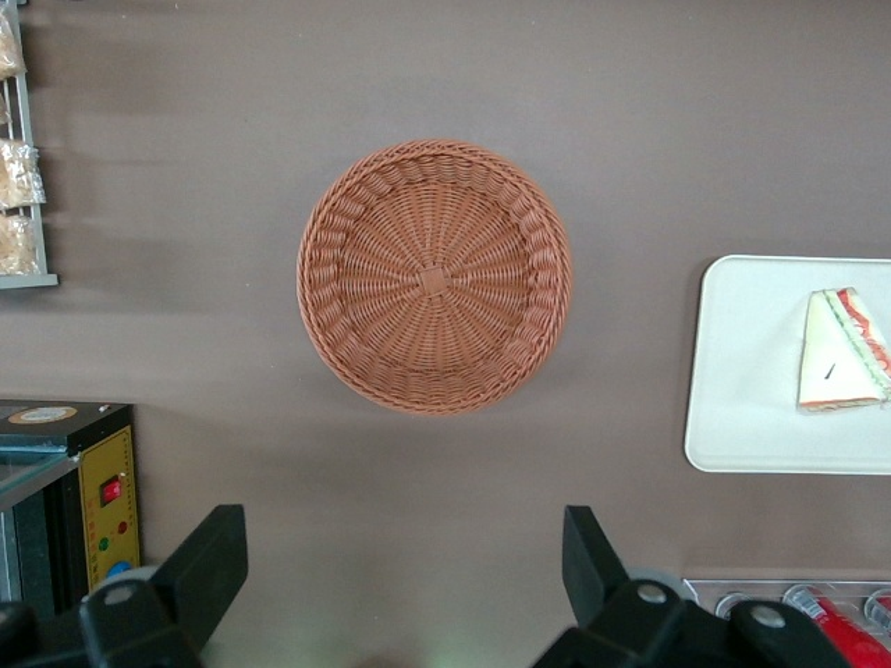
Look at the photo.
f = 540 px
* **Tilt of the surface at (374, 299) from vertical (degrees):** 89
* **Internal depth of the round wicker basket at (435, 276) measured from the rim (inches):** 1.7
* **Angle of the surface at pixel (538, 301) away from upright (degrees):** 39
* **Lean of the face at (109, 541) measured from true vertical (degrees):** 2
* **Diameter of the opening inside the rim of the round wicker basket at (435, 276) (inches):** 10.8
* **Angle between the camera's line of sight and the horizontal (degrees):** 81
